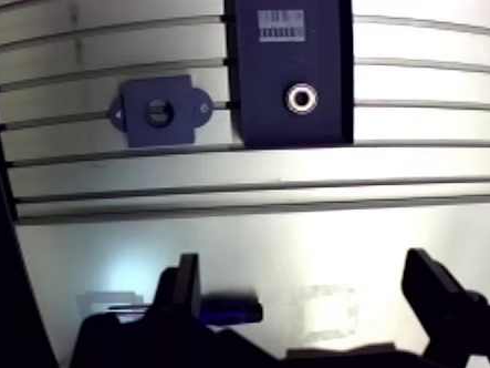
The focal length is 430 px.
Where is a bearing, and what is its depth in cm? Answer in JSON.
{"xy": [302, 98], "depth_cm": 46.0}
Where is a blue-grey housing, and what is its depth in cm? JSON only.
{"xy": [157, 110], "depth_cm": 46.7}
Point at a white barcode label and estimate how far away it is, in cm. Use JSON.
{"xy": [282, 24], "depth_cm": 43.0}
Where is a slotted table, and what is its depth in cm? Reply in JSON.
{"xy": [447, 166], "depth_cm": 49.9}
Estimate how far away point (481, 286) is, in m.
0.558
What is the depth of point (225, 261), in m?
0.537
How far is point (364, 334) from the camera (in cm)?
58.7
